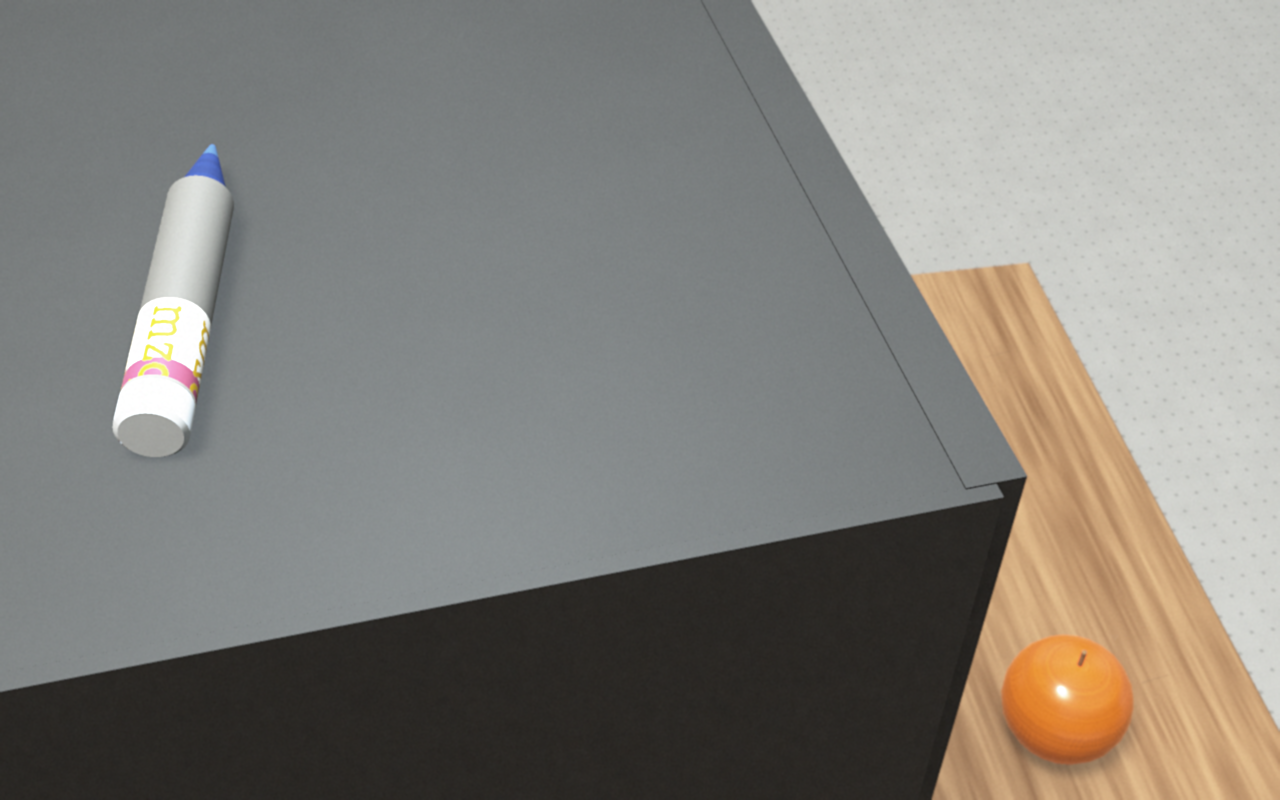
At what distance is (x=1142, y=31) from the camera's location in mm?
2997

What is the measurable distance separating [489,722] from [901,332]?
117mm

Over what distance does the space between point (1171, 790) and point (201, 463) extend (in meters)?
0.61

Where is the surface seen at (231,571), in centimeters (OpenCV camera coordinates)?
(-7.4, 3.1, 29.6)

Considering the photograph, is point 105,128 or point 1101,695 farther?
point 1101,695

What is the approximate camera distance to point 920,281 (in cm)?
105.2

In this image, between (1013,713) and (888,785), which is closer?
(888,785)

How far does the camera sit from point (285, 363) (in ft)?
1.10

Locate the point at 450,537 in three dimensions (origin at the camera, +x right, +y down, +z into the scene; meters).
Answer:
(-0.035, 0.025, 0.303)

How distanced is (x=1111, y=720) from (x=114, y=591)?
0.58m

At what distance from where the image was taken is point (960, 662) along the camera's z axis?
0.36 meters

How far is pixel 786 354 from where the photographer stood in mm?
340

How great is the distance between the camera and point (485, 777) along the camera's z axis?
0.34 m

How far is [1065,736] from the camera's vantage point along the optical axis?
768mm

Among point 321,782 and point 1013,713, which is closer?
point 321,782

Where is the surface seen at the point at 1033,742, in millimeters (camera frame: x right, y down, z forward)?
(187, 163, 780)

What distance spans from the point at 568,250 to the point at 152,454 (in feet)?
0.33

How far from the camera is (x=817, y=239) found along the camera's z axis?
36.7cm

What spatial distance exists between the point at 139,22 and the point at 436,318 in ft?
0.45

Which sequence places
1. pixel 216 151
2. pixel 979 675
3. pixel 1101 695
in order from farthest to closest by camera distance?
pixel 979 675 > pixel 1101 695 > pixel 216 151

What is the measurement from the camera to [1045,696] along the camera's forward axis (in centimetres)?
77.1

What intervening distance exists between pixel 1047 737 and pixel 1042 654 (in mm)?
39

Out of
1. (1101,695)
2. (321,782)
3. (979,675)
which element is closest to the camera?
(321,782)
